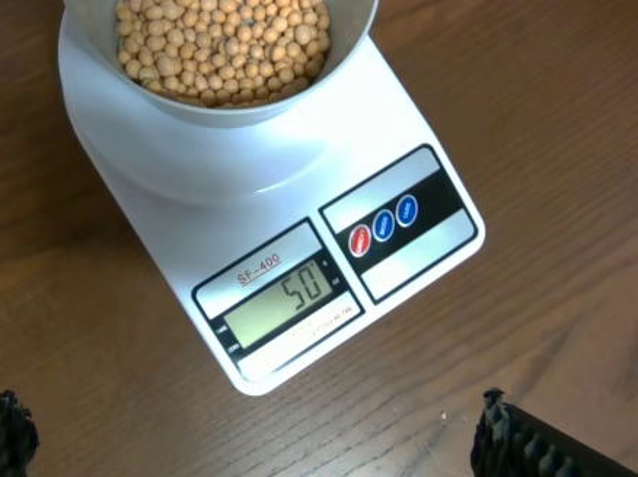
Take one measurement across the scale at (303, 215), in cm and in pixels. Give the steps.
True size ≈ 15.0 cm
Opposite edges: (134, 226), (388, 67)
Apparent size = √((388 - 134)² + (226 - 67)²) = 300 px
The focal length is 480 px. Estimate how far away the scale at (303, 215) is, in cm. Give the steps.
Distance = focal length × true size / apparent size = 480 × 15.0 / 300 = 24.0 cm
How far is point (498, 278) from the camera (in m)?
0.254
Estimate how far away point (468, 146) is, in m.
0.261
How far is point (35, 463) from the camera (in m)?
0.226
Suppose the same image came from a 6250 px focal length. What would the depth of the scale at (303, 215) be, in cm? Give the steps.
Distance = focal length × true size / apparent size = 6250 × 15.0 / 300 = 312.5 cm
